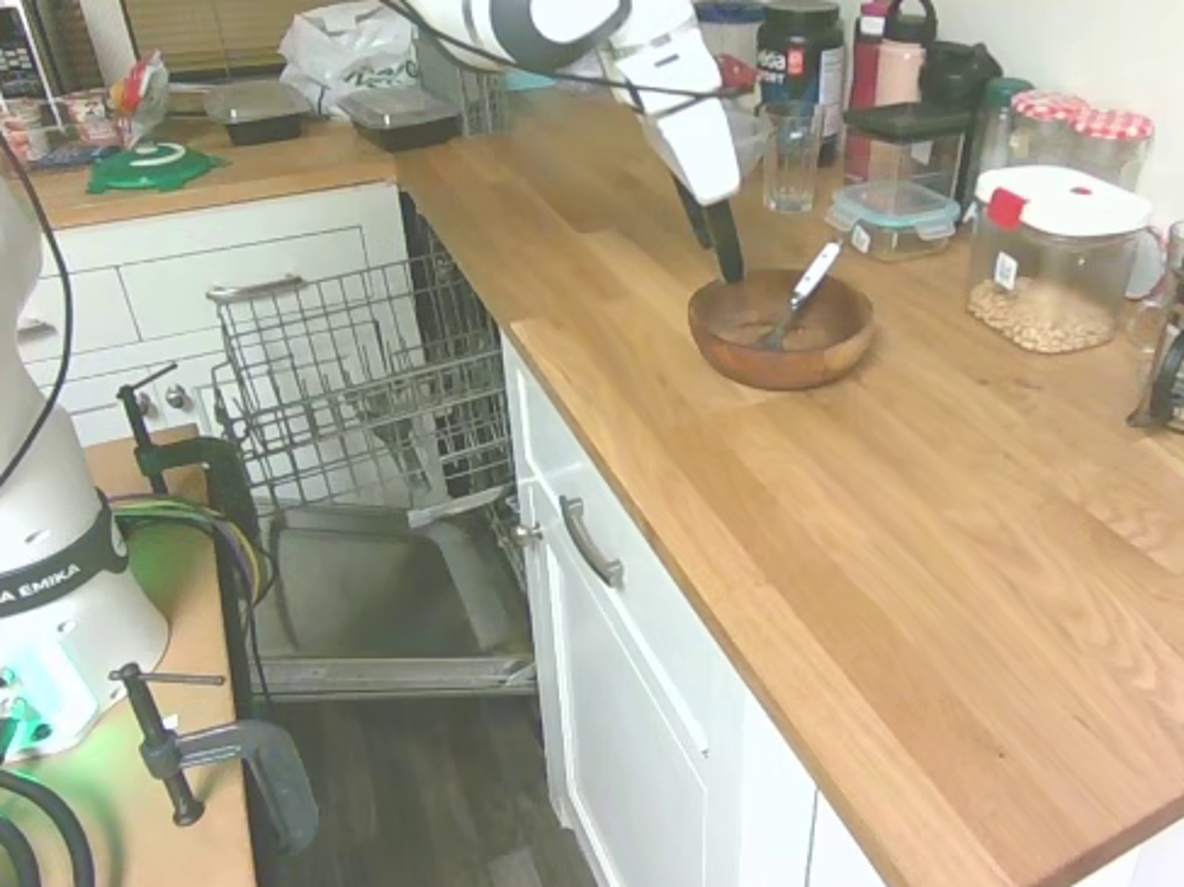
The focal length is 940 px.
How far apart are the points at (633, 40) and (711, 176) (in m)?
0.122
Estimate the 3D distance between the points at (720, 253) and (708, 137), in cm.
12.6
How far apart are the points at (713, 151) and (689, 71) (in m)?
0.063
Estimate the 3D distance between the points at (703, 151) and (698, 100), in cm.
3.9
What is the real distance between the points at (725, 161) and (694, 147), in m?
0.028
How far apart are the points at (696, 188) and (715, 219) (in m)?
0.065
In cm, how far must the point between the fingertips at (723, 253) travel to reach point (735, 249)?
5.7
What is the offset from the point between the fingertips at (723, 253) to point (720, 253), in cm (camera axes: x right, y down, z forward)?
-0.4, 0.6, -5.8
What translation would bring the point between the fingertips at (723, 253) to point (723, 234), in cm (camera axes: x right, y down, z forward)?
-0.3, -1.0, -6.9
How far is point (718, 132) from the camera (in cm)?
72.9
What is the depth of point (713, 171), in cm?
73.9
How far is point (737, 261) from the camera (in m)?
0.836
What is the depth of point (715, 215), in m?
0.801
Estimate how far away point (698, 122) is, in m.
0.725
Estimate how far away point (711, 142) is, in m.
0.730
